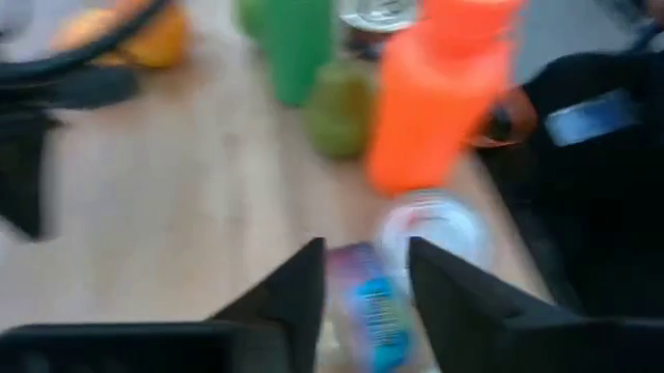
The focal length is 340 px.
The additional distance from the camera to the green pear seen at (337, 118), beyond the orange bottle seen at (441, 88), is 8cm.
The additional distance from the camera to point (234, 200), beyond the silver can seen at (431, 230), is 4cm.
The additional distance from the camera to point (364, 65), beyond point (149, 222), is 9cm.
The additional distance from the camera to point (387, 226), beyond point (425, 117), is 5cm.
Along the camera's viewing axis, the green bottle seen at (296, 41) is 27cm out.
